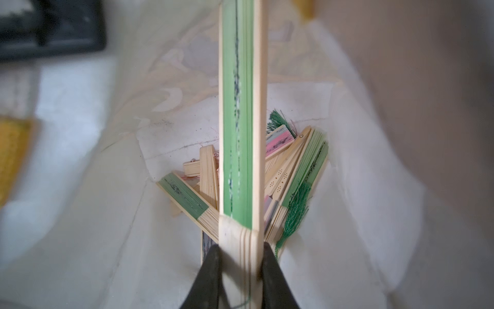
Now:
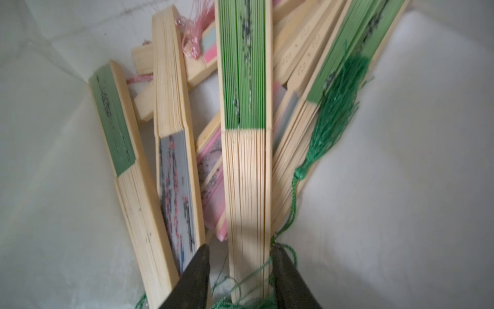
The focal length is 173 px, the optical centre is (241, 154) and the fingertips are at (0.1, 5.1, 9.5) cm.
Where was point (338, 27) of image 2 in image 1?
[295, 170]
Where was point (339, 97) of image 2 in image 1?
[296, 205]
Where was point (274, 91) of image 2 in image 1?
[264, 200]
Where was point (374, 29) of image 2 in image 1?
[313, 169]
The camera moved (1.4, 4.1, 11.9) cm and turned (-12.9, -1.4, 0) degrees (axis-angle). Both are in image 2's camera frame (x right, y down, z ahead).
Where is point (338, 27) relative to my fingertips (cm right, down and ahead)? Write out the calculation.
In image 1: (295, 170)
Lens distortion: small, but non-square pixels can throw off triangulation
Depth by eye: about 9.7 cm
Right of the camera: about 5.5 cm
Down from the camera: about -6.7 cm
Offset = (right, down, depth) - fingertips = (5.5, -6.7, 9.7) - (0.1, 5.1, 9.5) = (5.4, -11.8, 0.2) cm
Would closing now pinch that exact spot? no
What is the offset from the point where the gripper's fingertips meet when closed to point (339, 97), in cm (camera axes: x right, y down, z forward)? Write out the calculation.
In image 1: (296, 205)
Lens distortion: small, but non-square pixels can throw off triangulation
Depth by eye: about 9.9 cm
Right of the camera: about 5.6 cm
Down from the camera: about -3.1 cm
Offset = (right, down, depth) - fingertips = (5.6, -3.1, 9.9) - (0.1, 5.1, 9.5) = (5.5, -8.2, 0.4) cm
Would closing now pinch that exact spot? no
